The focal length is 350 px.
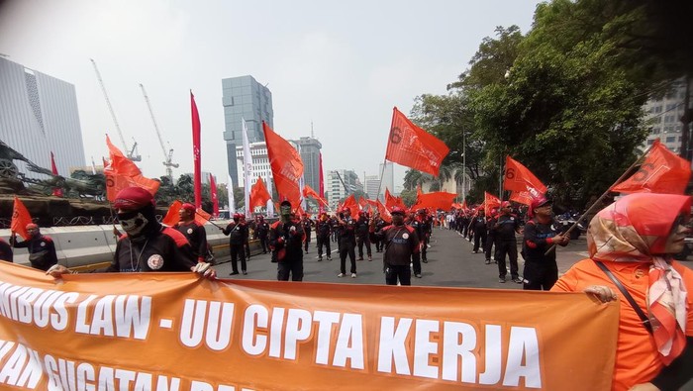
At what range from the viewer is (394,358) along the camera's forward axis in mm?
1831

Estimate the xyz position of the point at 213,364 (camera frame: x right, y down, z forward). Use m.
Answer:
(-0.79, 1.01, 2.07)

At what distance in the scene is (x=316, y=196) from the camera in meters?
12.7

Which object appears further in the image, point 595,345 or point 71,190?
point 71,190

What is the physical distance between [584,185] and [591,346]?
980 inches

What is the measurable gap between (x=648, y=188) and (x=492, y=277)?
17.5 ft

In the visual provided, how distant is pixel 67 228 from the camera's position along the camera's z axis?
9.02 metres

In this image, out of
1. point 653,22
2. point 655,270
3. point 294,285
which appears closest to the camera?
point 655,270

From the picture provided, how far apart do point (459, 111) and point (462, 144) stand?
10.5ft

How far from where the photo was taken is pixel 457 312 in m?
1.83

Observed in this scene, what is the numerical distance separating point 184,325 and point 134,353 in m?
0.38

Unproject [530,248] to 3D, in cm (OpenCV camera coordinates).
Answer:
(249, 72, 471)

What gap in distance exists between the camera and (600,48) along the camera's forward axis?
14.1 meters

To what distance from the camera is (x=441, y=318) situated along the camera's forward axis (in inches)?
72.4

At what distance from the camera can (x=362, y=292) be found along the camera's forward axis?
6.59ft

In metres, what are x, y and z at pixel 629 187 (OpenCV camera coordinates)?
(3.27, -0.09, 4.03)

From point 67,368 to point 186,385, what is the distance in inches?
36.8

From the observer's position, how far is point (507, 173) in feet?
26.7

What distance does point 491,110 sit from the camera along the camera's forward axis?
16.2 meters

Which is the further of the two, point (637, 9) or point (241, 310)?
point (637, 9)

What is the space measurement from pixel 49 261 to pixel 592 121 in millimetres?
17393

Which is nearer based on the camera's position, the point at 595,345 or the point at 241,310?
the point at 595,345

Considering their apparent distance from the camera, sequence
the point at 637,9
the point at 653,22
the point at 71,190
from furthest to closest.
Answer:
the point at 71,190, the point at 637,9, the point at 653,22
